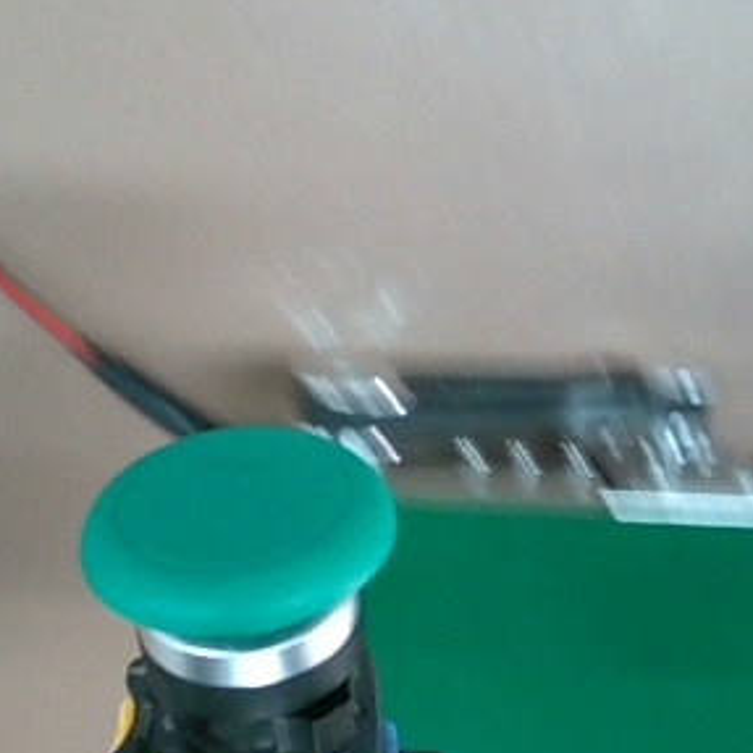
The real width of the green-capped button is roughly 40 mm.
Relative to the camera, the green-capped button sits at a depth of 125 mm.
